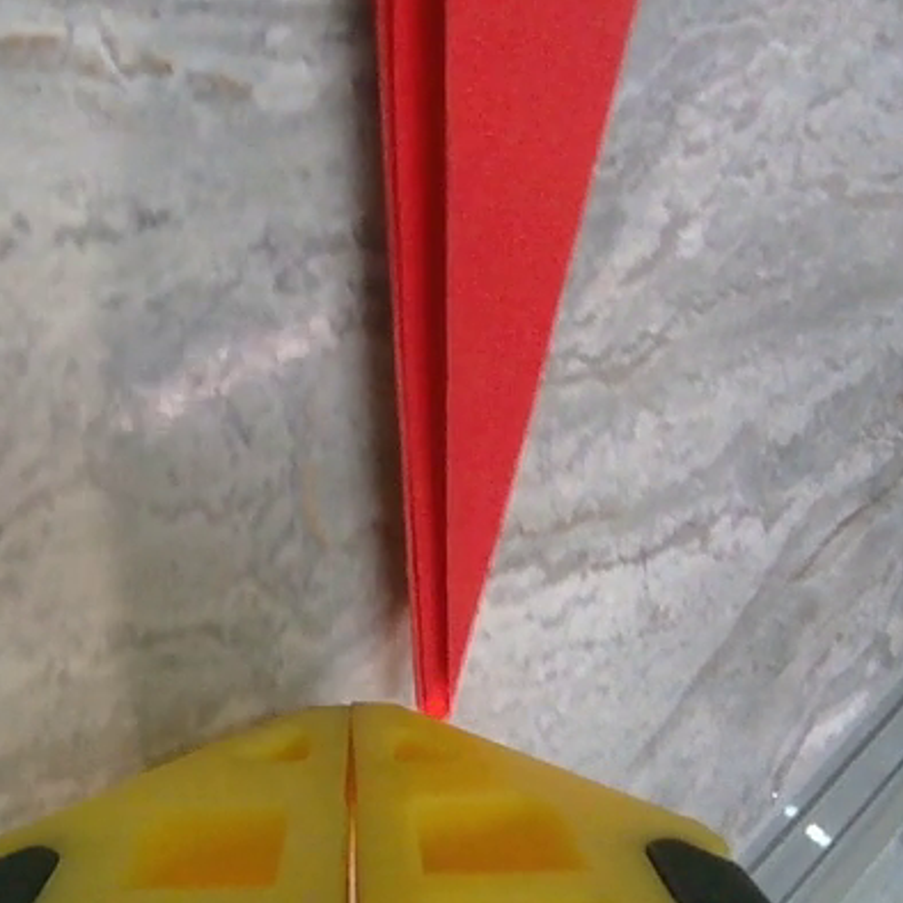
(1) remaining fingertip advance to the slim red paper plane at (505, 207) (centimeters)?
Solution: 1.4 centimeters.
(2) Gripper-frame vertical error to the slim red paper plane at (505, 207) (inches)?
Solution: 2.1 inches up.
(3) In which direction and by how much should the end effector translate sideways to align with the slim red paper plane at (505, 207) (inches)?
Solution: 0.6 inches to the right.
